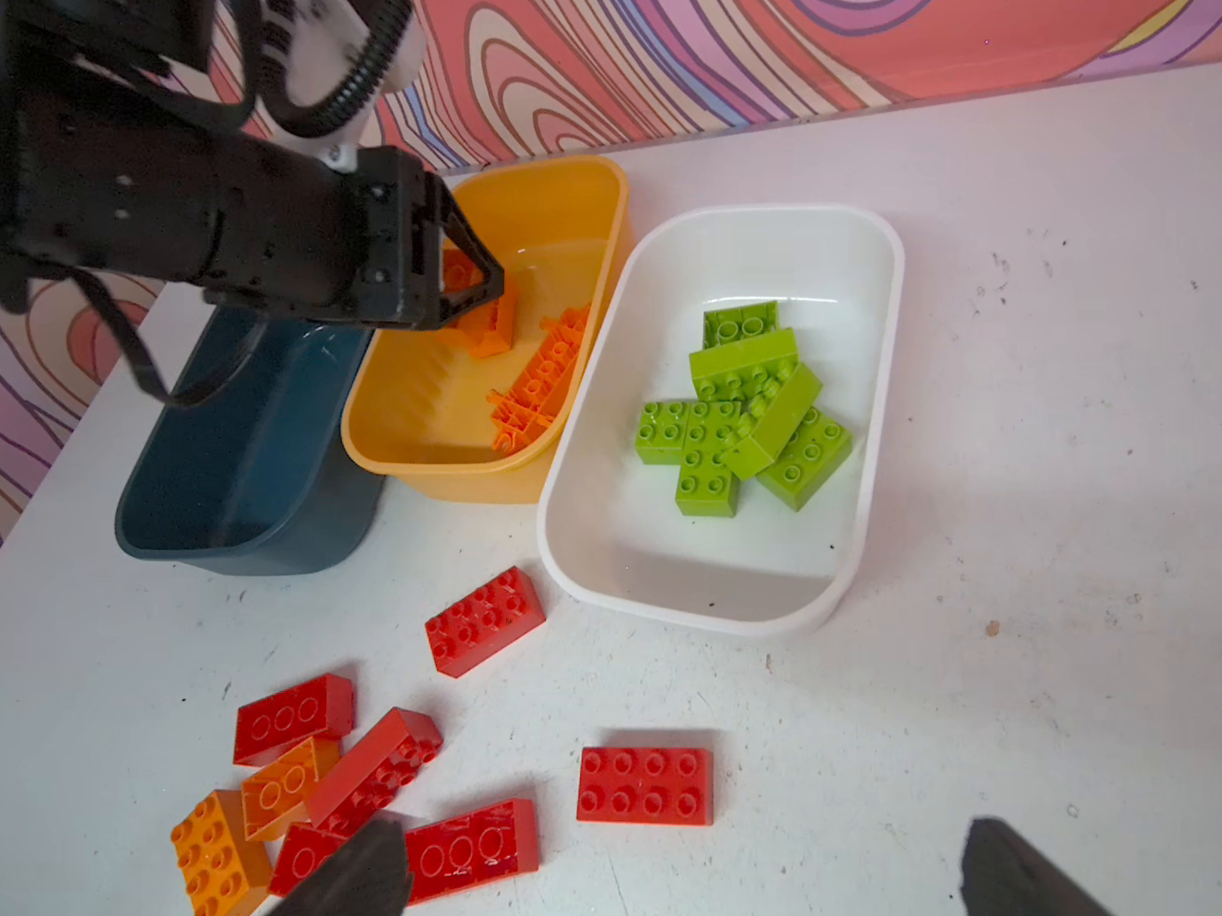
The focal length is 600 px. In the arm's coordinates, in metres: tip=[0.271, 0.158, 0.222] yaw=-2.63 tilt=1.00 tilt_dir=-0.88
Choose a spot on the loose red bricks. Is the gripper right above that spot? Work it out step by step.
Loose red bricks: at (644, 785)
Going straight down, the gripper lands at: (796, 856)
Offset right in the image ≈ -0.067 m
Offset up in the image ≈ 0.028 m
Image right, in the arm's axes = (cos(yaw), sin(yaw)) = (cos(-2.63), sin(-2.63)) = (-0.872, -0.490)
Image up, in the arm's axes = (-sin(yaw), cos(yaw)) = (0.490, -0.872)
Move = offset right · image right + offset up · image up = -0.067 · (-0.872, -0.490) + 0.028 · (0.490, -0.872) = (0.072, 0.008) m
Goal = tip + move = (0.271, 0.158) + (0.072, 0.008) = (0.343, 0.166) m
Length of the move = √(0.072² + 0.008²) = 0.072 m
Lined up (within 0.02 m)? 0.072 ≥ 0.02, so no
